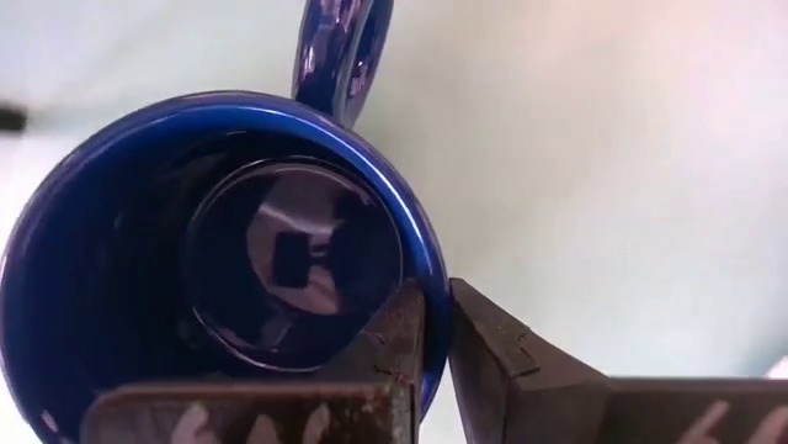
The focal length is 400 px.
With a tolerance of 3 centimeters, is the gripper pointed at the navy blue coffee mug near (222, 247)? Reply YES or NO.
Answer:
NO
